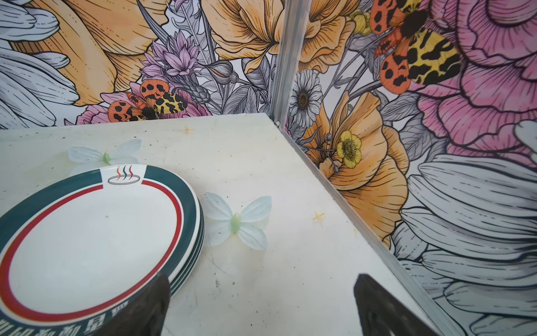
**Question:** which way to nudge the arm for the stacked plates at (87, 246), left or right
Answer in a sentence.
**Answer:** To reach the stacked plates at (87, 246), the hand has to go left.

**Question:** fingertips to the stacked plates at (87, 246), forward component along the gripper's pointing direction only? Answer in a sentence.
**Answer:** The approach depth from the fingertips to the stacked plates at (87, 246) is about 7.5cm.

